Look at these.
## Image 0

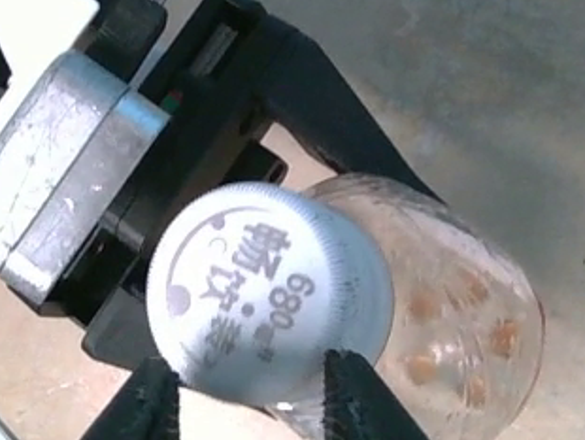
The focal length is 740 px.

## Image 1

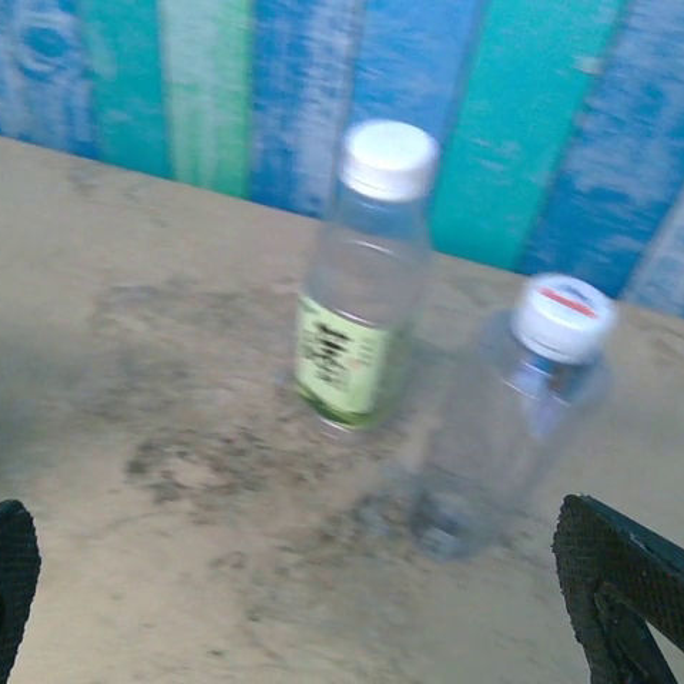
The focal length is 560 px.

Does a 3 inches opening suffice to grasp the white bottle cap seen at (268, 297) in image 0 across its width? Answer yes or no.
yes
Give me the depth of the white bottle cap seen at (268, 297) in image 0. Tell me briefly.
3.9 inches from the camera.
